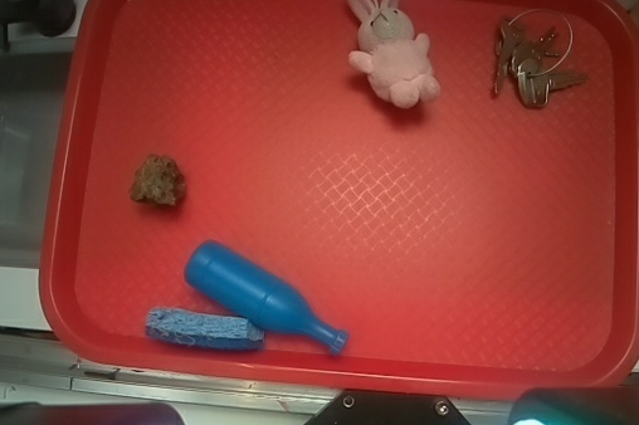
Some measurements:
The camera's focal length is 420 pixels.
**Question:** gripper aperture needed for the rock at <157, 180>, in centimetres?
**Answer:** 3 centimetres

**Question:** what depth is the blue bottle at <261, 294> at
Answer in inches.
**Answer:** 11 inches

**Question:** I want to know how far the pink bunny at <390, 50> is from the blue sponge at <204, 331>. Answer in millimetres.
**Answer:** 230 millimetres

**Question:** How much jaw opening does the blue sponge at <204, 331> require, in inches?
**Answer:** 1 inch

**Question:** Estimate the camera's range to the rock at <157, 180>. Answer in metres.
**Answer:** 0.28 metres

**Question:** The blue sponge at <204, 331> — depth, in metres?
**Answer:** 0.27 metres

